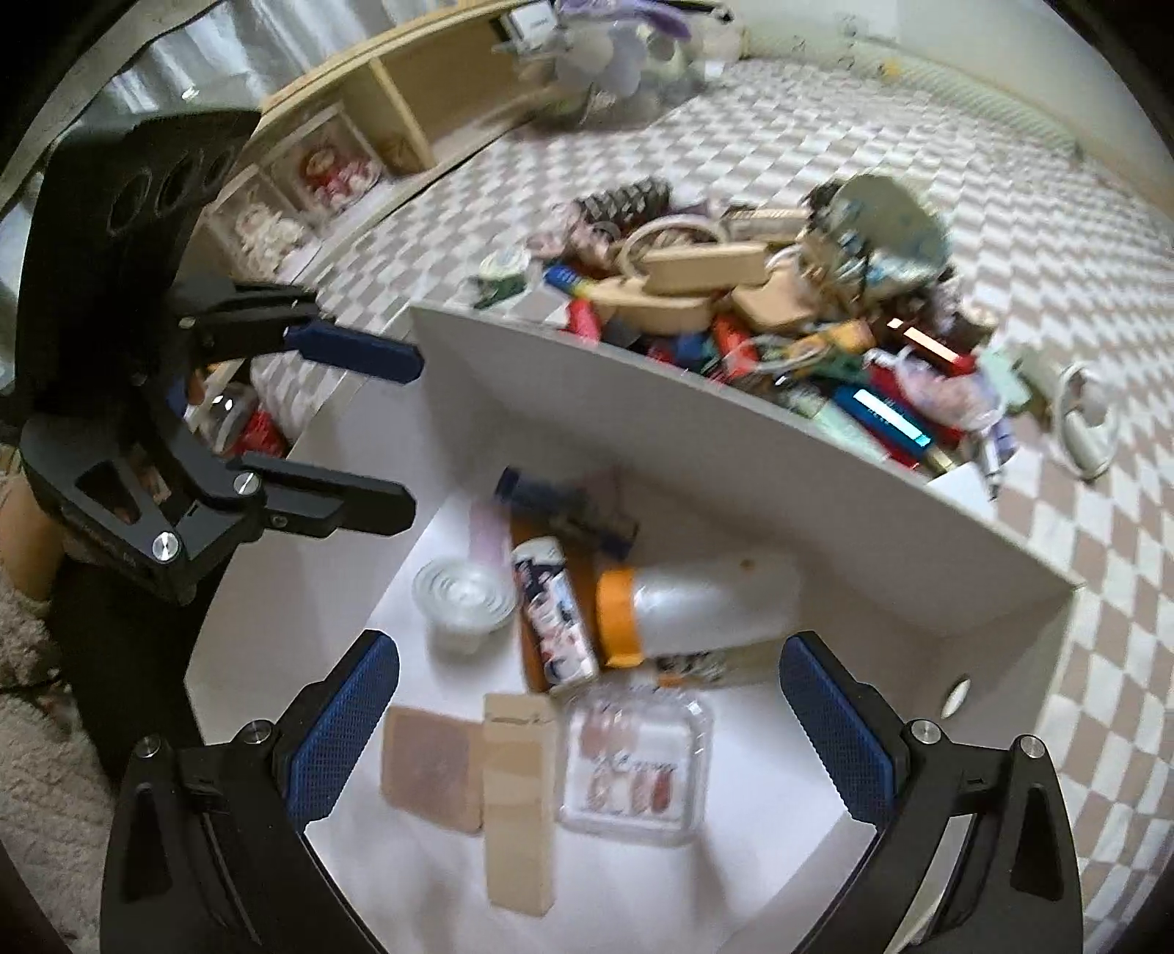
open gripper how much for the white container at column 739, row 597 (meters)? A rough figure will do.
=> Roughly 0.04 meters.
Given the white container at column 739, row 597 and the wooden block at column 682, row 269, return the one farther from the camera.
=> I'd go with the wooden block.
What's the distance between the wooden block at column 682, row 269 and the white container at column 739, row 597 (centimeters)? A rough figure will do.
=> Close to 22 centimeters.
